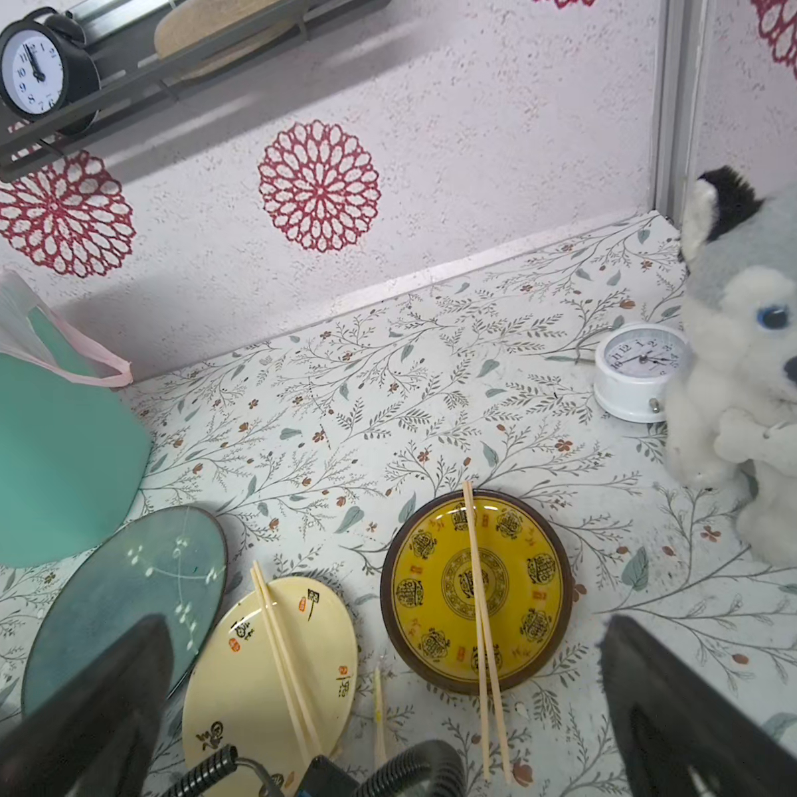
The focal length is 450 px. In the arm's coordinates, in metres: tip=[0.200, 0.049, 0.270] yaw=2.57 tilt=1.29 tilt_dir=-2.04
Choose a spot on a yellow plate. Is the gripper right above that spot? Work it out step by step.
Yellow plate: pixel (419, 572)
Spot straight below the gripper: below the picture
Error right in the picture: about -0.071 m
Error up in the picture: about 0.145 m
Picture right, in the arm's axes = (cos(yaw), sin(yaw)) = (cos(2.57), sin(2.57)) = (-0.841, 0.541)
Picture up, in the arm's axes = (-sin(yaw), cos(yaw)) = (-0.541, -0.841)
Move = error right * picture right + error up * picture up = -0.071 * (-0.841, 0.541) + 0.145 * (-0.541, -0.841) = (-0.019, -0.160) m
Target = tip + move = (0.200, 0.049) + (-0.019, -0.160) = (0.181, -0.111) m
Length of the move = sqrt((-0.019)^2 + (-0.160)^2) = 0.161 m
Lined up (within 0.02 m)? 0.161 >= 0.02, so no
